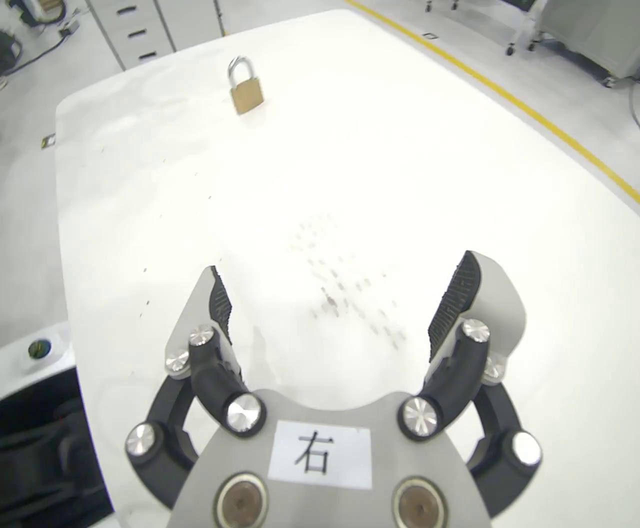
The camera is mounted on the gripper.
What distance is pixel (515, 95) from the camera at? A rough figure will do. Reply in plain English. About 1601 millimeters from the camera.
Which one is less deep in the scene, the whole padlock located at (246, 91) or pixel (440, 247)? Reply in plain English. It looks like pixel (440, 247) is nearer.
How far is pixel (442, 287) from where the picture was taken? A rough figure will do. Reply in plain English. I'd say 211 millimeters.
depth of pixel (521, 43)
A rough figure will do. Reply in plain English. 2014 millimeters.
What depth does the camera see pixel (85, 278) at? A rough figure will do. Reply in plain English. Close to 221 millimeters.
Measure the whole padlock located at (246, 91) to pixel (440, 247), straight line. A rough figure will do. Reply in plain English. Straight line: 316 millimeters.
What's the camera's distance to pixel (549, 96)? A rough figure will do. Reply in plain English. Around 1613 millimeters.
